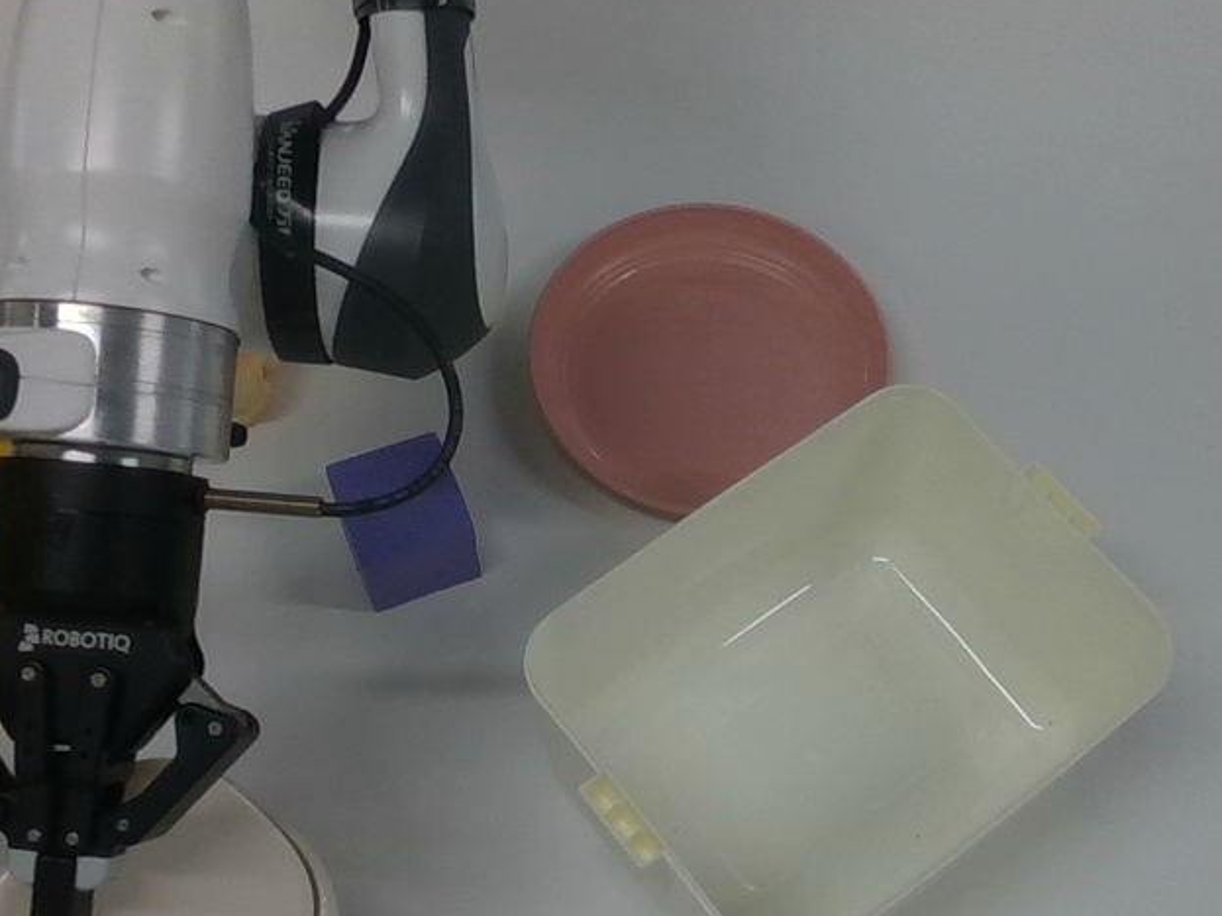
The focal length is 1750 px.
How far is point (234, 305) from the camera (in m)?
0.630
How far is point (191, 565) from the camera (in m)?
0.627
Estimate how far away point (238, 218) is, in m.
0.630
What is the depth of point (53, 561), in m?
0.596
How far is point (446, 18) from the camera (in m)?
0.681
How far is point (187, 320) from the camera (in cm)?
60.5
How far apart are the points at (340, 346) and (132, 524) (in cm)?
14.0
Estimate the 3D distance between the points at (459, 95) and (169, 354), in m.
0.173
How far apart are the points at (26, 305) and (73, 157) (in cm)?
5.2
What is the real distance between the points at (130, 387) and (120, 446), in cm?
2.4
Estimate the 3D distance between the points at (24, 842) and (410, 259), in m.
0.260
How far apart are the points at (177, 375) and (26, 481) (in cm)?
6.3
